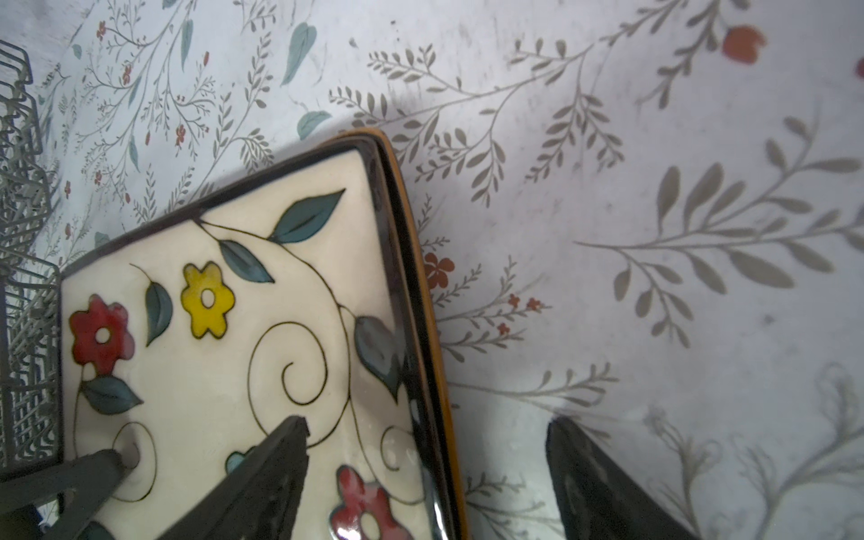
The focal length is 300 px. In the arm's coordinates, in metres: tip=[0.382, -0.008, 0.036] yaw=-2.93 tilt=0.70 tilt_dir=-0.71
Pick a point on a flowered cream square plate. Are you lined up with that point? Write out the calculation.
Flowered cream square plate: pixel (250, 313)
Going straight down, the gripper lands at: (425, 435)
Offset right in the picture ≈ -0.079 m
Offset up in the picture ≈ 0.032 m
Picture right, in the arm's axes = (cos(yaw), sin(yaw)) = (cos(-2.93), sin(-2.93)) = (-0.978, -0.210)
Picture up, in the arm's axes = (-sin(yaw), cos(yaw)) = (0.210, -0.978)
Move = offset right * picture right + offset up * picture up = -0.079 * (-0.978, -0.210) + 0.032 * (0.210, -0.978) = (0.084, -0.015) m
New position = tip + move = (0.382, -0.008) + (0.084, -0.015) = (0.466, -0.023) m
Distance to move = sqrt(0.084^2 + (-0.015)^2) = 0.085 m
Lined up (within 0.02 m)? 0.085 >= 0.02, so no
